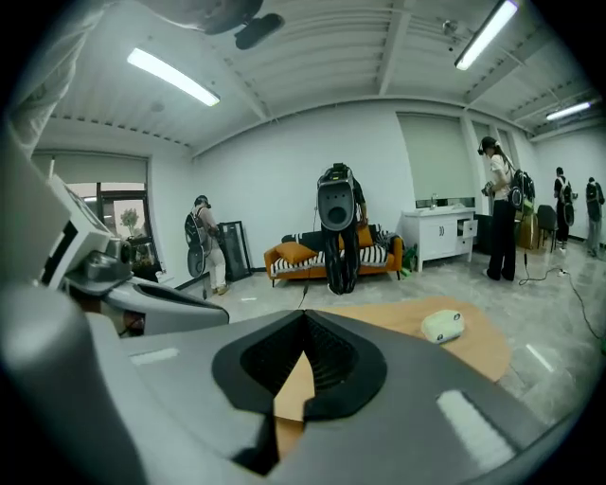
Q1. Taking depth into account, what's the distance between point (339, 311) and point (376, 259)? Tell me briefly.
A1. Just about 1.08 m.

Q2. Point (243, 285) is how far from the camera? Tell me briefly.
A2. 2.14 m or so.

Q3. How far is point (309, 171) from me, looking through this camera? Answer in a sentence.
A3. It's about 2.13 m away.

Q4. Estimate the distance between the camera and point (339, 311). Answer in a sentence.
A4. The depth is 0.61 m.

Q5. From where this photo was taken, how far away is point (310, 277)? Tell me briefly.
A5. Approximately 1.74 m.

